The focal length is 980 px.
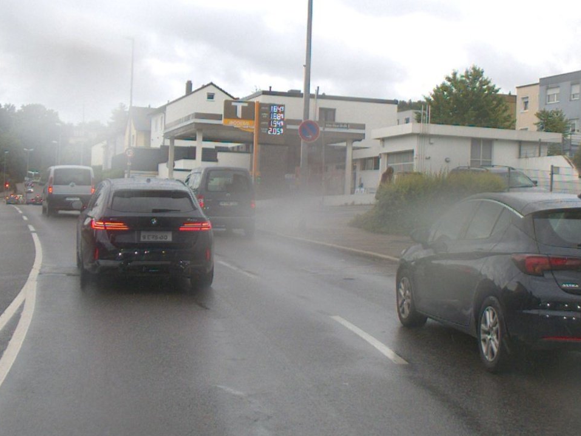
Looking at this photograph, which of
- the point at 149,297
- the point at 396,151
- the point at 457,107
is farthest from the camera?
the point at 457,107

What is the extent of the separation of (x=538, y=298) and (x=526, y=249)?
0.45 meters

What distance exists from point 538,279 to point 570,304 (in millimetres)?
281

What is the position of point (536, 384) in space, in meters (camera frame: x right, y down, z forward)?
(1.84, 1.19, 7.47)

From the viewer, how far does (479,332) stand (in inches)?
345

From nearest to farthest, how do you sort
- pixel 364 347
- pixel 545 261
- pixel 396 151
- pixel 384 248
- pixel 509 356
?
pixel 545 261
pixel 509 356
pixel 364 347
pixel 384 248
pixel 396 151

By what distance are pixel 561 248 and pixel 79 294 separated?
698cm

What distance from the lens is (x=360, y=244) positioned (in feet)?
72.7

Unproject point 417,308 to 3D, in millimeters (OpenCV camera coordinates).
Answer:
(1356, 914, 10548)

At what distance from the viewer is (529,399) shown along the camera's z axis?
7.35 metres

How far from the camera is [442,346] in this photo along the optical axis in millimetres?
9494

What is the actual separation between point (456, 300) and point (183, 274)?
4.64 m

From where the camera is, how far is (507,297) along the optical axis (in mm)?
7496

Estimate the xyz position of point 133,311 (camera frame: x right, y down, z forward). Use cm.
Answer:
(-202, 116, 1263)

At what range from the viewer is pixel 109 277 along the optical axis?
1319cm

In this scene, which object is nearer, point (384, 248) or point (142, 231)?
point (142, 231)

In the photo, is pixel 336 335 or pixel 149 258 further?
pixel 149 258

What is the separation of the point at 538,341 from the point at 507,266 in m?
0.57

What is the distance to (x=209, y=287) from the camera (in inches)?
521

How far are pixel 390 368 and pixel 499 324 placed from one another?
989 mm

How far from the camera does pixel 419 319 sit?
1051 centimetres

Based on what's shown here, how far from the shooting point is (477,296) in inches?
295

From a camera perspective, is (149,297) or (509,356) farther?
(149,297)
